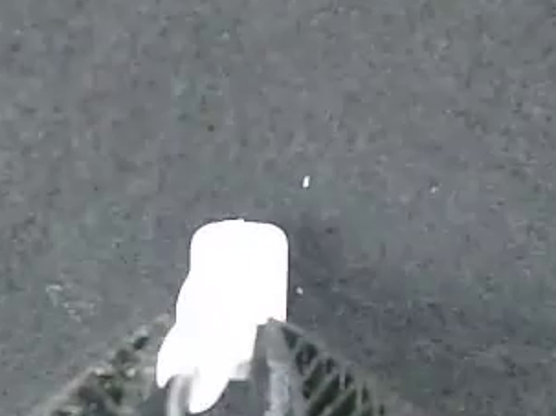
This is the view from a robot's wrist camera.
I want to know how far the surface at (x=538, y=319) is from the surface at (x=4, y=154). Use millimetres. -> 94
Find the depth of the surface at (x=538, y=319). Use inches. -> 5.6
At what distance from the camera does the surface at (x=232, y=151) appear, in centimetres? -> 13.6
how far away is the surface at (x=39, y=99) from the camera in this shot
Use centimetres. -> 13.4
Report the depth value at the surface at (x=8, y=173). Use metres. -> 0.136
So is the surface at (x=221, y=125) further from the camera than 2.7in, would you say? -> yes
